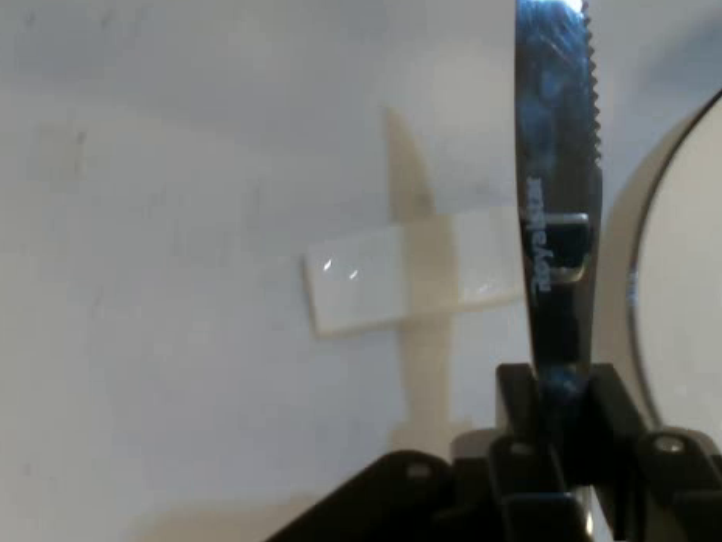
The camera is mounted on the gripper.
Prompt: The blade located at (553, 117) — depth, in centimeters?
Response: The distance between the lens and the blade located at (553, 117) is 15.4 cm.

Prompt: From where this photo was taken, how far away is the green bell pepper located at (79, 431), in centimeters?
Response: I don't see a green bell pepper.

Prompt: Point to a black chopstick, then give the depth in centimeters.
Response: I can't tell, because I don't see any black chopstick.

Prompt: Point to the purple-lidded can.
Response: There isn't a purple-lidded can in this view.

